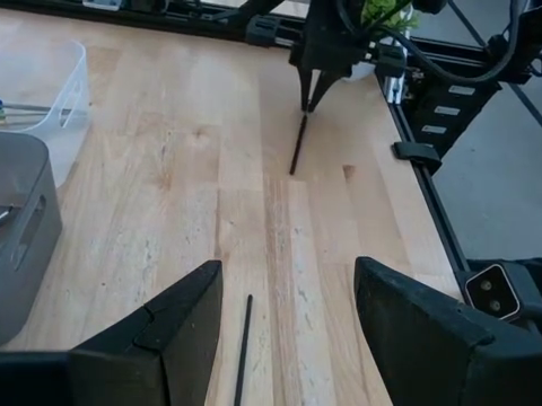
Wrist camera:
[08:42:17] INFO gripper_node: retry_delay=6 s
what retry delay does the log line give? the log gives a retry delay of 6 s.
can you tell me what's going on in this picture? a robot workspace seen from a gripper's camera, with another black gripper across the table holding a thin dark stick, a similar stick lying near the camera, and plastic bins on the left.
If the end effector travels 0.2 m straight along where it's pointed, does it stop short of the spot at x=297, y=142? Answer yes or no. Yes
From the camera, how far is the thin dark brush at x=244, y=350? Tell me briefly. Roughly 0.273 m from the viewpoint.
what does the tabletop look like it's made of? it looks like it's made of light wood planks joined together.
